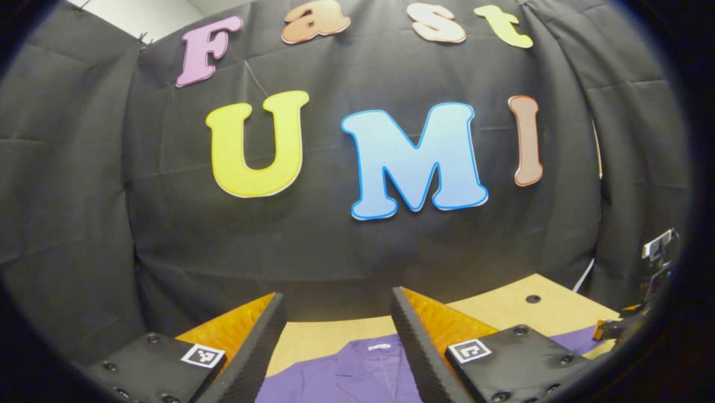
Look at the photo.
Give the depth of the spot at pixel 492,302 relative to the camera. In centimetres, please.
Approximately 64.7 cm.
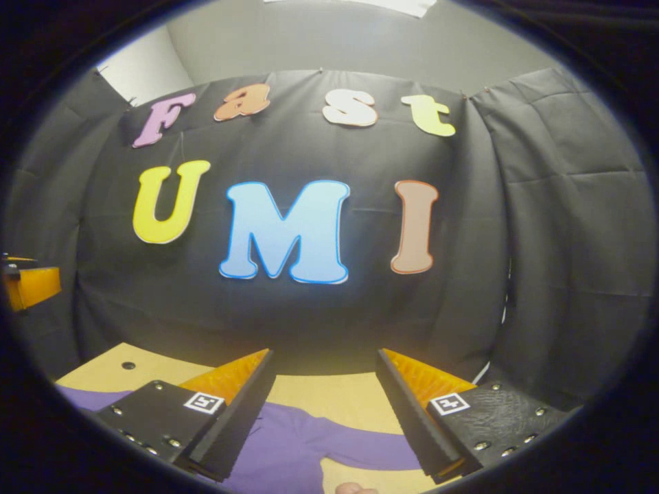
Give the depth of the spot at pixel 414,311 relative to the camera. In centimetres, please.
Approximately 67.7 cm.
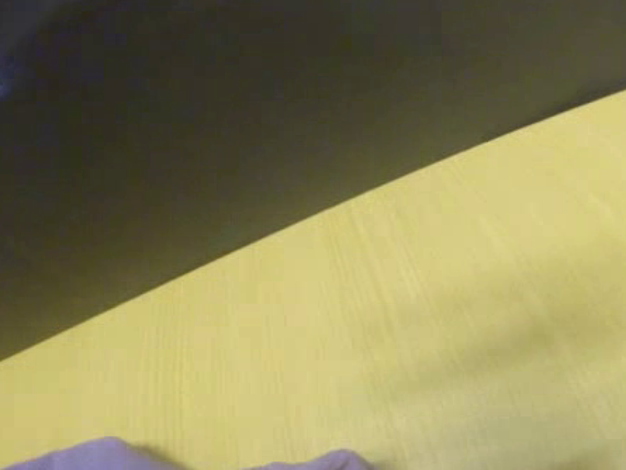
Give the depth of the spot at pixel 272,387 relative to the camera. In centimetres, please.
Approximately 20.4 cm.
